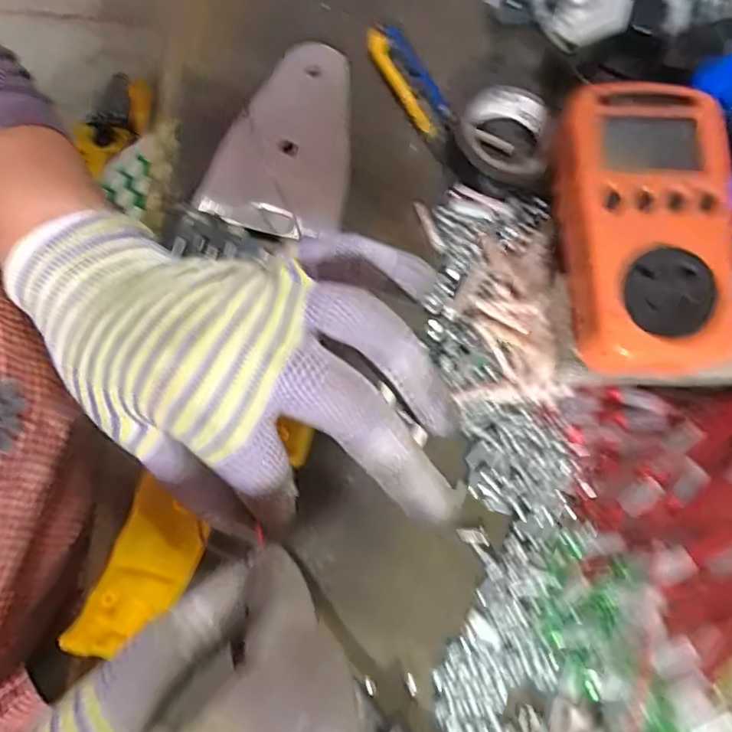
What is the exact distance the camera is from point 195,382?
0.189 metres

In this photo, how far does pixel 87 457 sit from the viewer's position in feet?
0.993

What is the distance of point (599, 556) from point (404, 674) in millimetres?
106

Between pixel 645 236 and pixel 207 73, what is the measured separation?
249mm

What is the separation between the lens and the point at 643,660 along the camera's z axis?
0.834 feet

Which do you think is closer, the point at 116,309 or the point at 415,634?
the point at 116,309

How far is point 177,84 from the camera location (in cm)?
32.8

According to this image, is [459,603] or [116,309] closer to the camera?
[116,309]

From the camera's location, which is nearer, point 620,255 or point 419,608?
point 620,255

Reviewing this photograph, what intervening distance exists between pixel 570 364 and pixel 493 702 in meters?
0.164

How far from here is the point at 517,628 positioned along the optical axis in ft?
0.917

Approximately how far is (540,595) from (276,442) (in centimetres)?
16.2

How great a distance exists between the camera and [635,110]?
0.868 feet

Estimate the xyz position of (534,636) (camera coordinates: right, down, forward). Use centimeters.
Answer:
(8.0, 12.9, 27.9)

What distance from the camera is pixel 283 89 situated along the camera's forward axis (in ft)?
1.009

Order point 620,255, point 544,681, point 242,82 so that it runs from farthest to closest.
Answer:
point 242,82, point 544,681, point 620,255

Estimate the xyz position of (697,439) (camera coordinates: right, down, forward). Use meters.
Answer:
(0.152, 0.033, 0.268)

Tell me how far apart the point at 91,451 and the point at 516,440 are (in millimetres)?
218

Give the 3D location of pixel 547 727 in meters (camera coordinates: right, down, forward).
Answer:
(0.084, 0.167, 0.272)

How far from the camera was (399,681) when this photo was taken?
0.273 m

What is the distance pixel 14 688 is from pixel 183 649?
0.801ft

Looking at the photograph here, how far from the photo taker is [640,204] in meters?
0.253

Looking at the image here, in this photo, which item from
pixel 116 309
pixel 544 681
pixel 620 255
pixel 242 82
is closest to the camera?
pixel 116 309
